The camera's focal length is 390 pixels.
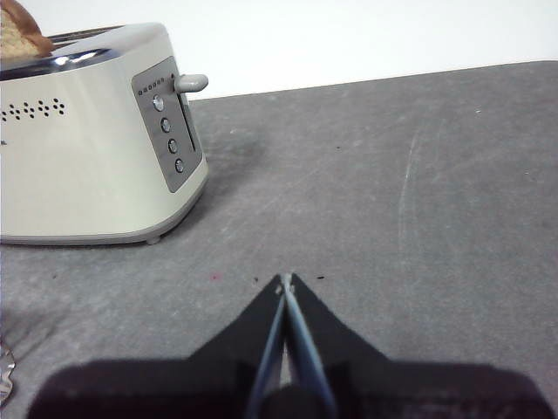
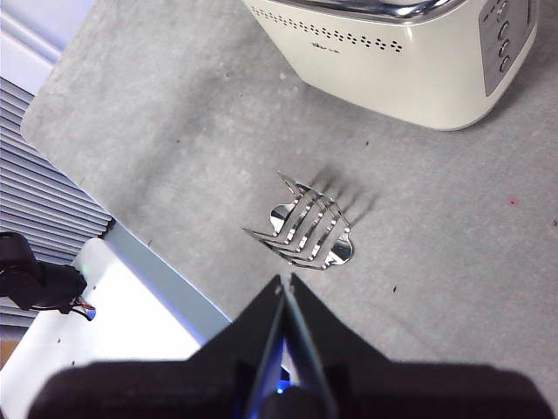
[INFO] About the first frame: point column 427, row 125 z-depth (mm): 522
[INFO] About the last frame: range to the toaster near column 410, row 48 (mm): 285
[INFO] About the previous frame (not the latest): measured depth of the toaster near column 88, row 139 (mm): 317
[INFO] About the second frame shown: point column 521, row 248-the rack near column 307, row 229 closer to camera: point column 521, row 248
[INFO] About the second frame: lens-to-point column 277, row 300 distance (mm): 107
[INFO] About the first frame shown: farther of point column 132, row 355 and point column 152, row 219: point column 152, row 219
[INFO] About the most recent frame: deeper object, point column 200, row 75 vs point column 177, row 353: point column 200, row 75
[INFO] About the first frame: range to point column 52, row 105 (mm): 303
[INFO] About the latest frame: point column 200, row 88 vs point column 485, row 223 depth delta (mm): 249
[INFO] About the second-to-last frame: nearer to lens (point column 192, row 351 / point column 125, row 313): point column 192, row 351
